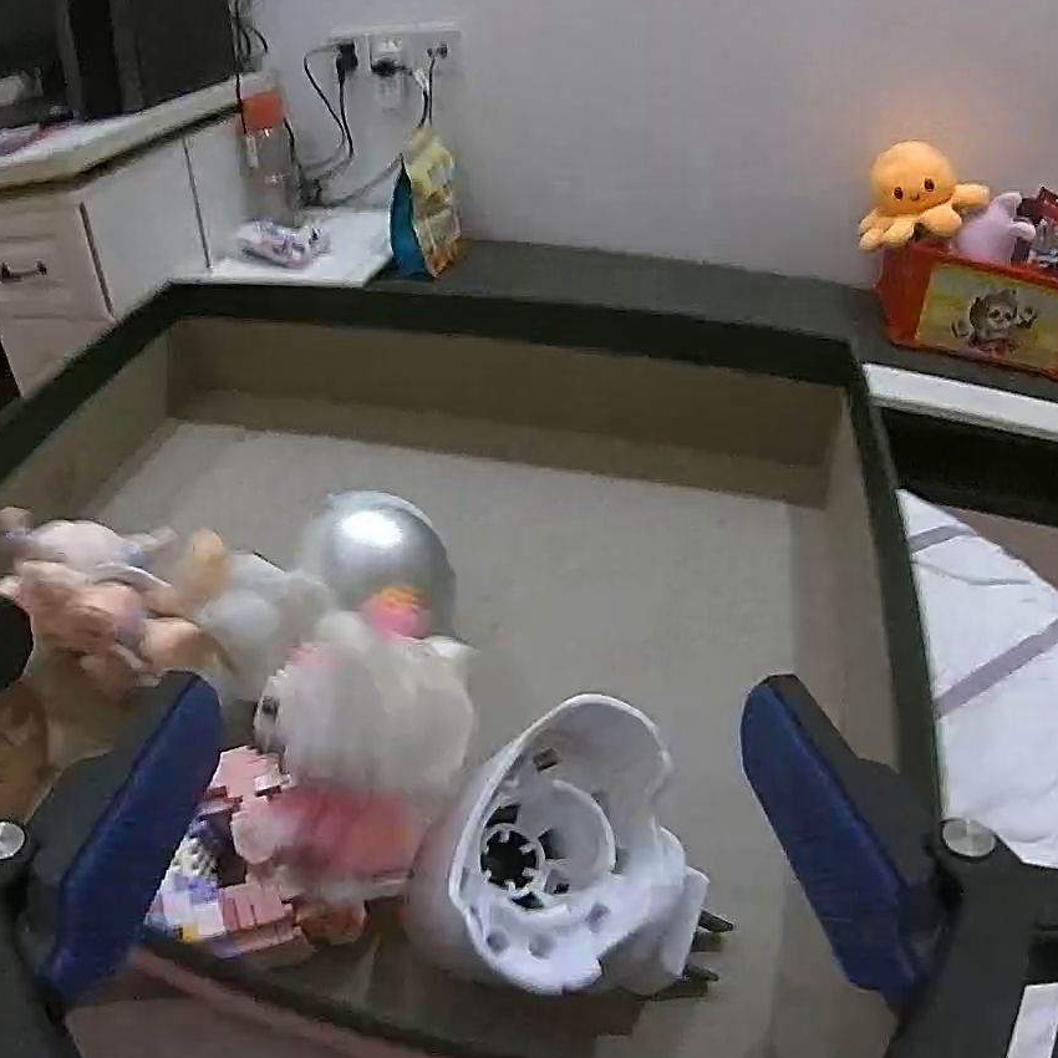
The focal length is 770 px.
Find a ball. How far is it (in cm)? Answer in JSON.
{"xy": [381, 559], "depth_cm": 16.2}
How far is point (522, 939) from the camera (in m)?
0.108
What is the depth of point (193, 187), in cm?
108.1
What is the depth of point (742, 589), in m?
0.221
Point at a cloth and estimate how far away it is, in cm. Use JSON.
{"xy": [1053, 752], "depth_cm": 16.0}
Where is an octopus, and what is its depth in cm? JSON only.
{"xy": [916, 192], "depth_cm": 86.6}
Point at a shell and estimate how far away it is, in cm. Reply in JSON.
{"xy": [568, 845], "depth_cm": 12.6}
